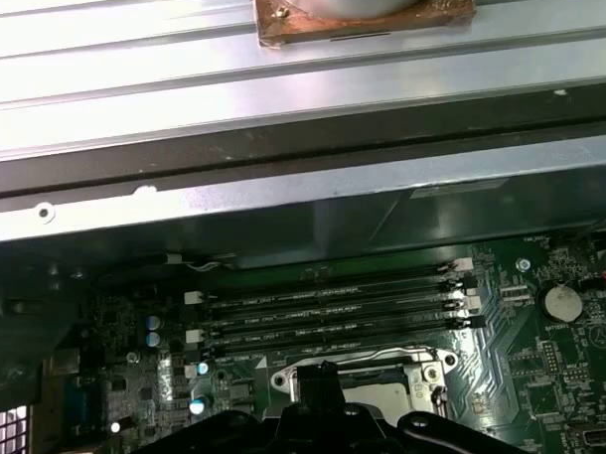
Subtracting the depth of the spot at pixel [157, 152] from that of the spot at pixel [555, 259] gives 14.2 centimetres.
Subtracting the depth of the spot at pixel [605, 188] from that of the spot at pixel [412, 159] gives -6.8 centimetres.
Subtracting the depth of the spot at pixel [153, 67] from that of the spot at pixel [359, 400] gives -8.2 centimetres.
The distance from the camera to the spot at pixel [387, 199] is 13.1 centimetres.
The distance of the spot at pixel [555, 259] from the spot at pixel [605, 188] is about 8.7 centimetres.
